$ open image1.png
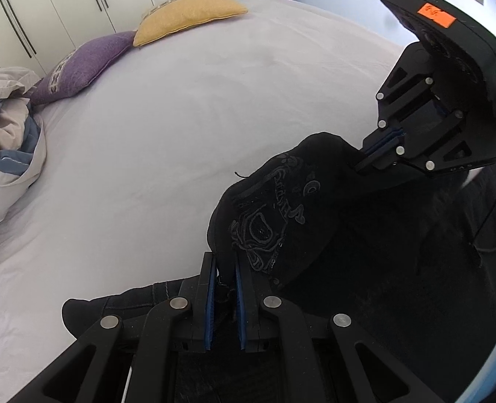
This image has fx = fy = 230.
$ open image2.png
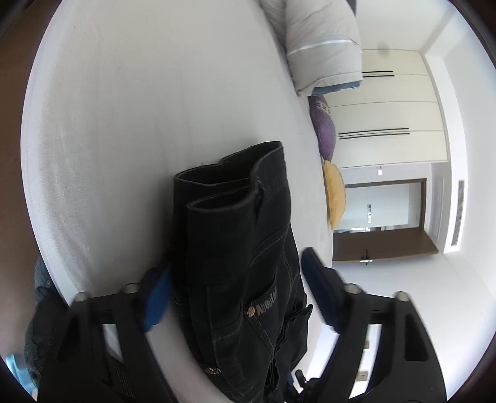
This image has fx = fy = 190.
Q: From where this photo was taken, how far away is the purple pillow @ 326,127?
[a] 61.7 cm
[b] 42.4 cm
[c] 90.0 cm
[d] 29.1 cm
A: c
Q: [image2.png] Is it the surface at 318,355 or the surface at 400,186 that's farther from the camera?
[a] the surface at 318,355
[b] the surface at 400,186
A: b
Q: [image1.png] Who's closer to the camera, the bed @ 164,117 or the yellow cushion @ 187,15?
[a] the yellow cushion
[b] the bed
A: b
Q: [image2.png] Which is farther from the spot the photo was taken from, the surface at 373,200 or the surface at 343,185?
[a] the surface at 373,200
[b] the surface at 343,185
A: a
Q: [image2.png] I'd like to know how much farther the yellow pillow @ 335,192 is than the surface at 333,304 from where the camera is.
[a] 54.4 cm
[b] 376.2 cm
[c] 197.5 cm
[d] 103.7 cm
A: d
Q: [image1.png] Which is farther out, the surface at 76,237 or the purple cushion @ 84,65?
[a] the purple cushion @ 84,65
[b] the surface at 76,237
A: a
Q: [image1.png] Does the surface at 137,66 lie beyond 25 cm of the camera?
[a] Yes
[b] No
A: a
